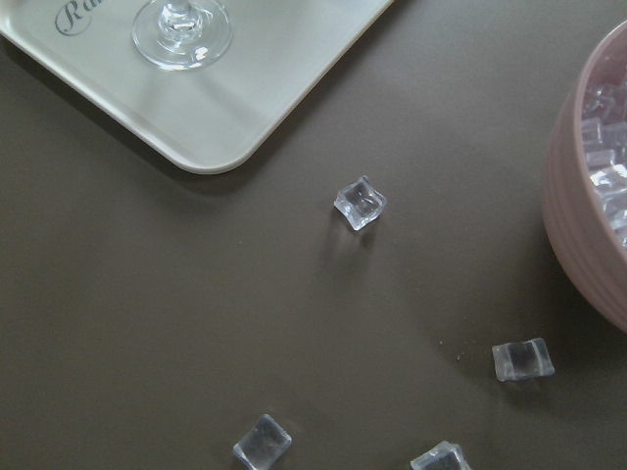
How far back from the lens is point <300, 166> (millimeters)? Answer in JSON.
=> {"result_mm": 293}
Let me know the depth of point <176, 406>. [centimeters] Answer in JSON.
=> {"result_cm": 23.6}
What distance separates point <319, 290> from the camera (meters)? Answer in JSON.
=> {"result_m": 0.265}
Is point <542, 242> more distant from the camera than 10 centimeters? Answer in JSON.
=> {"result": true}
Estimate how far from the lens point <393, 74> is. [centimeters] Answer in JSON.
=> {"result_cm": 32.5}
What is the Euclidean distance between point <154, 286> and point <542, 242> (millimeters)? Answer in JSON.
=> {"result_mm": 236}
